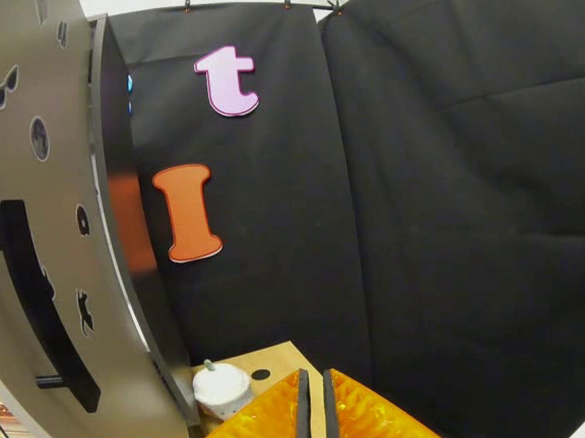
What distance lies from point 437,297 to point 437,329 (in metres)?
0.055

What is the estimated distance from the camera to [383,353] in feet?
1.614

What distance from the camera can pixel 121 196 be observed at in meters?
0.221

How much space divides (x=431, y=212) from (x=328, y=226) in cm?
15.9

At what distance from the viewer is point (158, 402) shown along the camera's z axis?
165mm

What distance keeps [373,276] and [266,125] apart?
0.996ft

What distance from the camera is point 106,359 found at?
12.2 centimetres

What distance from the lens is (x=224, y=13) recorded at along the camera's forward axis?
1.409ft

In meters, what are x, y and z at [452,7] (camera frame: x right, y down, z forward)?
(0.190, -0.297, 0.282)

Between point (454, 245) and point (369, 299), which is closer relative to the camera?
point (454, 245)

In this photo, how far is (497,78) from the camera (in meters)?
0.267

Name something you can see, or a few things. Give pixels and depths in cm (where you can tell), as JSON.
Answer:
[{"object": "cabinet door", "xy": [11, 238]}, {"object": "wooden table", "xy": [275, 358], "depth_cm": 39.7}]

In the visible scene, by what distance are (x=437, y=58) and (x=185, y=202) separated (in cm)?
38.4

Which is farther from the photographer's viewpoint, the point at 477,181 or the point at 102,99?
the point at 477,181

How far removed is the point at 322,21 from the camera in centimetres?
49.7

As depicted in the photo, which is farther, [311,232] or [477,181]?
[311,232]

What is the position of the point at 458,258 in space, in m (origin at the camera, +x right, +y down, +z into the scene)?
(0.201, 0.053, 0.356)

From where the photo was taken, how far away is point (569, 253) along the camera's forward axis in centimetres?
23.4
